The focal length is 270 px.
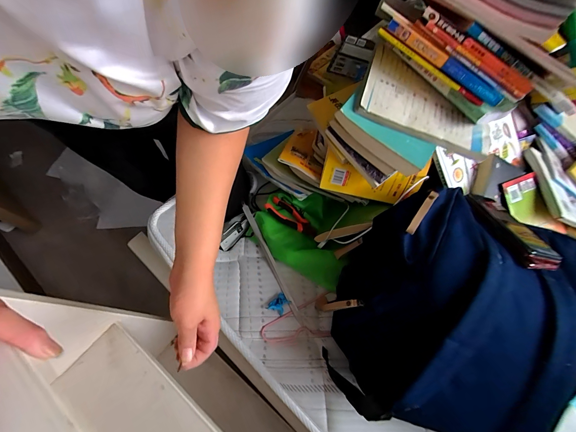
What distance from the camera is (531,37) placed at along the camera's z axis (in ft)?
1.239

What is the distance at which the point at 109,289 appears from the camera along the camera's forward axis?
102.5 cm

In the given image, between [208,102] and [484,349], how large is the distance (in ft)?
1.580

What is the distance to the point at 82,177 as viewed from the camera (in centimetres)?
115.6

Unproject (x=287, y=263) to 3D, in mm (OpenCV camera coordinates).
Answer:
(-2, 106, 593)

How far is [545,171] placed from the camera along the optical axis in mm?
629

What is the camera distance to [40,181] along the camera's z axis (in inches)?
52.50

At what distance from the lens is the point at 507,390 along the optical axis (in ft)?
1.254

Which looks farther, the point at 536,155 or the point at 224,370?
the point at 224,370

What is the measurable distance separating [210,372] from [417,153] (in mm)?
819

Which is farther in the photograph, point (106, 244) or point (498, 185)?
point (106, 244)

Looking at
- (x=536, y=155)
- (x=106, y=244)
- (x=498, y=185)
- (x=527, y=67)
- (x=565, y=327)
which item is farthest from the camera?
(x=106, y=244)

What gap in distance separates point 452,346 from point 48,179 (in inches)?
71.07

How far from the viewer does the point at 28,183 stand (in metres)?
1.301

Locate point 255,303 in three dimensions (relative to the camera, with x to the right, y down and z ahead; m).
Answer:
(-0.070, 0.189, 0.571)

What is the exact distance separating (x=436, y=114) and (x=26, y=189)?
173.3 centimetres

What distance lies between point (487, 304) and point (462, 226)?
12.1 centimetres

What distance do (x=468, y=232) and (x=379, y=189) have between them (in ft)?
0.592

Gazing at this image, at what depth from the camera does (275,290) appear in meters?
0.582

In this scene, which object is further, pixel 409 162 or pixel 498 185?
pixel 498 185

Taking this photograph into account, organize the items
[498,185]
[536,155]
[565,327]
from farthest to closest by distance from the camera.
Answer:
[536,155] → [498,185] → [565,327]

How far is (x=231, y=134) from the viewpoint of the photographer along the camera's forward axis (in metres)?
0.330

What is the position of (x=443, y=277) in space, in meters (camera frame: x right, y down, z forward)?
(0.228, 0.091, 0.391)
